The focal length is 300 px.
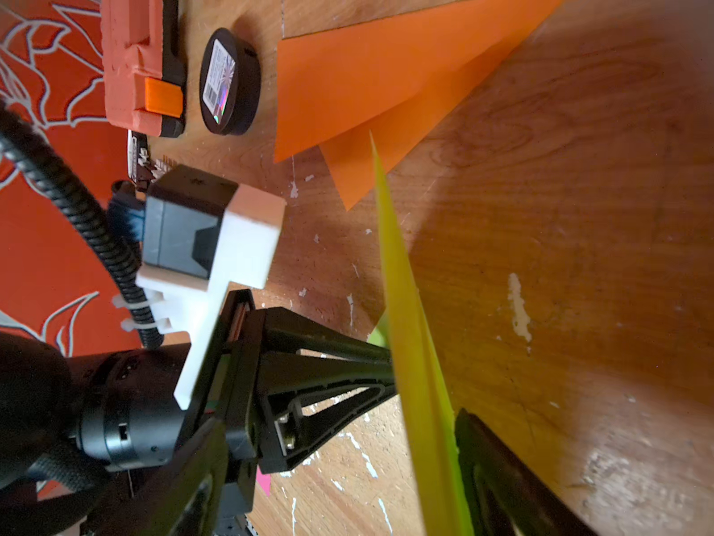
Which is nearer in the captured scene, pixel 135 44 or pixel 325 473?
pixel 325 473

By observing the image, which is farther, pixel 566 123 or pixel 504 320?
pixel 504 320

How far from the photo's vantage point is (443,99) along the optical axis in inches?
6.04

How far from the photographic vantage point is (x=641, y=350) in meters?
0.11

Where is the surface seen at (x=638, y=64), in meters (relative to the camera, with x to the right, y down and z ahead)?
(0.097, -0.065, 0.107)

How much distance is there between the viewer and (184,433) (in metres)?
0.12

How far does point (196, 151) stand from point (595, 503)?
44.8cm

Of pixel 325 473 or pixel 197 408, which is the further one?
pixel 325 473

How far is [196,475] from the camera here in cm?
7.6

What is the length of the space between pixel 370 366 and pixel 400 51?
0.537 ft

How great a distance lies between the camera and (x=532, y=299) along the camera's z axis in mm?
135

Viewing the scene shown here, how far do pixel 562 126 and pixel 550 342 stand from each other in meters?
0.08

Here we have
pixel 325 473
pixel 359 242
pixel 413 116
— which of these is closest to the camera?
pixel 413 116

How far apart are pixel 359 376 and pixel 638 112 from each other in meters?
0.15

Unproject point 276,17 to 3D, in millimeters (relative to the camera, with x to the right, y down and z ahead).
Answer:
(-66, -191, 239)

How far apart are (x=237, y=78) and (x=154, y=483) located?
0.893 ft

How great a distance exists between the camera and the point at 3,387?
11.4 cm

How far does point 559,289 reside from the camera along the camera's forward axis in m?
0.13

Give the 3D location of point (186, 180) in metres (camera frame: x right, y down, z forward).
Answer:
(-0.065, -0.031, 0.110)

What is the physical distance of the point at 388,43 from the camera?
0.17 metres

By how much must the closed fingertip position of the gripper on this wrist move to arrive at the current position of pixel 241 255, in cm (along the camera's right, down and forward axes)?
(-3.9, -5.4, 1.4)

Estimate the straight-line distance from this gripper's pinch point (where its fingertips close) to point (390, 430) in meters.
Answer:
0.11

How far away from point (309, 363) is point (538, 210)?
0.12m

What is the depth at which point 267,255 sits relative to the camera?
0.11 meters

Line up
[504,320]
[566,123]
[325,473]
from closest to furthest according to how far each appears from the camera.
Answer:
[566,123] < [504,320] < [325,473]

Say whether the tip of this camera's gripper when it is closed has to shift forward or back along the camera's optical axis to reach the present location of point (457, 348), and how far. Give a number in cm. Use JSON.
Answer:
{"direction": "forward", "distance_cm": 6.3}

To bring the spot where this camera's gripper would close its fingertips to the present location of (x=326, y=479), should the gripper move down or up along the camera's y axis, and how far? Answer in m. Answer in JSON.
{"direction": "down", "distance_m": 0.108}
